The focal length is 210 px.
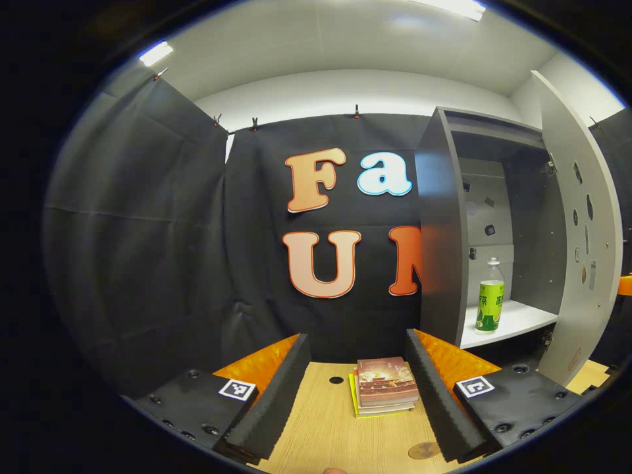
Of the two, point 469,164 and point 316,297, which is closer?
point 469,164

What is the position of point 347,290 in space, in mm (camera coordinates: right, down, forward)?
(123, 245, 811)

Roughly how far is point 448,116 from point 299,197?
674mm

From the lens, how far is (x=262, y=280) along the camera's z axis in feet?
2.989

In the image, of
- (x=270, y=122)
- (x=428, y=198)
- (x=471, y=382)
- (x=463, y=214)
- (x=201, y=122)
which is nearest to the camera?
(x=471, y=382)

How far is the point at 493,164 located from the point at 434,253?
524mm

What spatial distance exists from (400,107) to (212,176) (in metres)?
1.096

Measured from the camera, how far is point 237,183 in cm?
91.7

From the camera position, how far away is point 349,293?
2.654 ft

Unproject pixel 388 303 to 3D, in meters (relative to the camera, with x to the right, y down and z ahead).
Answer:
(0.282, 0.305, 0.763)

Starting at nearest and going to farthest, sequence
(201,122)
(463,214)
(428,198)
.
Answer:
(463,214) < (428,198) < (201,122)

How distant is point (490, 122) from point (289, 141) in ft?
2.857

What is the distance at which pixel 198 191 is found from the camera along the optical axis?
74.3cm

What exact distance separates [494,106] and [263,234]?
6.614ft

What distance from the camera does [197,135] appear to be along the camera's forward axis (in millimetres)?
708

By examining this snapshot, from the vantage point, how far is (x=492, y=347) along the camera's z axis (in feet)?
1.491

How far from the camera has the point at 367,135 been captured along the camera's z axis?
34.74 inches

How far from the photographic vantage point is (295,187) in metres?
0.902

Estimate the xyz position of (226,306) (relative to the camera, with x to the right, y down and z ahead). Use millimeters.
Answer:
(-389, 321, 785)

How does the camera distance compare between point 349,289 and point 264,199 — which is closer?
point 349,289

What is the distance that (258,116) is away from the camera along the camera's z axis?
3.476 ft

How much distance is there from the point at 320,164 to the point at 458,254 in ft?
2.447

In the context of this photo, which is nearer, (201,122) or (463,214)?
(463,214)
